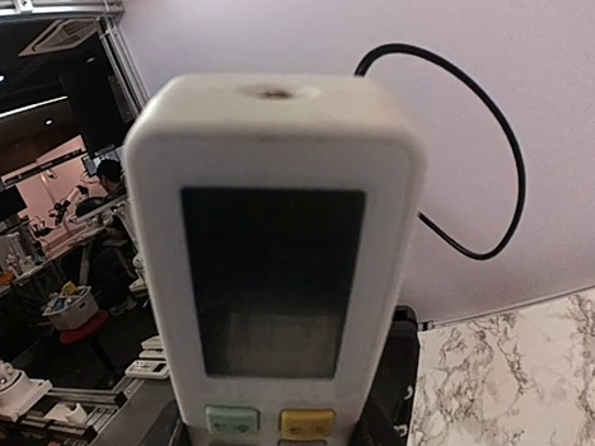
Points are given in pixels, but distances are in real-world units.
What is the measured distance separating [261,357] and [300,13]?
2.180 ft

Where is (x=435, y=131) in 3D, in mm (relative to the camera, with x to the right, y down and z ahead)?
(216, -139, 650)

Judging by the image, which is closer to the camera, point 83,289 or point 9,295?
point 83,289

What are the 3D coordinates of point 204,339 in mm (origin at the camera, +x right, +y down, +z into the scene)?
(-14, 18, 65)

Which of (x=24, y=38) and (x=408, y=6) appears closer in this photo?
(x=408, y=6)

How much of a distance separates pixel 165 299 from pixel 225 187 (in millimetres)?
22

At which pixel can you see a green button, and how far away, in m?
[233, 421], 0.078 m

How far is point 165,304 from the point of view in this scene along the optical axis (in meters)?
0.062

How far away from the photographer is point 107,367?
225.0cm

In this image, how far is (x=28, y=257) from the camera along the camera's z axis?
2782mm

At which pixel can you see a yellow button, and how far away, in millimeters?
[307, 422], 77 millimeters

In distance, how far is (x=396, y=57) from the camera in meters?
0.623

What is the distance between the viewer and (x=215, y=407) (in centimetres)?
7.7

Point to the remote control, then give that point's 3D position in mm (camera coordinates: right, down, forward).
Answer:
[268,135], at (-3, -9, 46)

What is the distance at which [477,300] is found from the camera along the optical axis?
2.421 ft

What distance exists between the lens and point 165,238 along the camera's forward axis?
54mm

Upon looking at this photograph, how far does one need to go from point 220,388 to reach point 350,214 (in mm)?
41

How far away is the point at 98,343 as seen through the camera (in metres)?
2.289

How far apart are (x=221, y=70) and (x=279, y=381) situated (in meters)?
0.709

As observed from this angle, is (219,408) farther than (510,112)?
No
